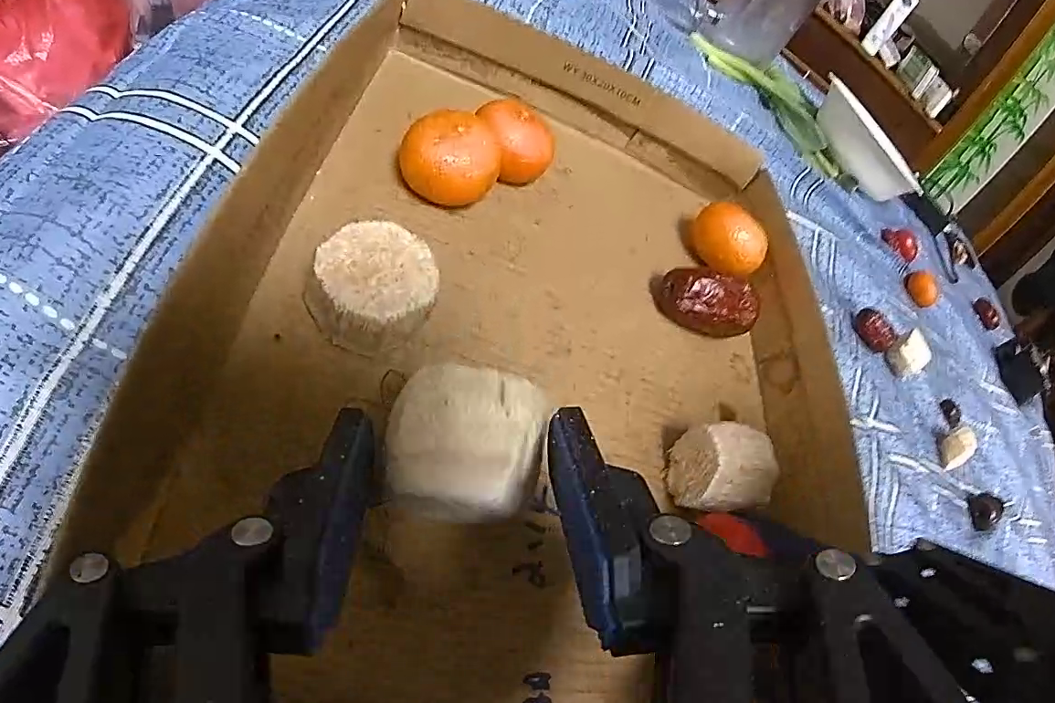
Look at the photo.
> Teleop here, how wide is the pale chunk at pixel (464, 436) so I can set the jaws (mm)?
33 mm wide.
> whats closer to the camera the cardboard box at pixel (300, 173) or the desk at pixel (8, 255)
Closer: the desk
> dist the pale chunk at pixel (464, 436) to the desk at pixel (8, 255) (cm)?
Approximately 12.3 cm.
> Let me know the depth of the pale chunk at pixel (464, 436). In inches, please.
Maybe 4.2 in.
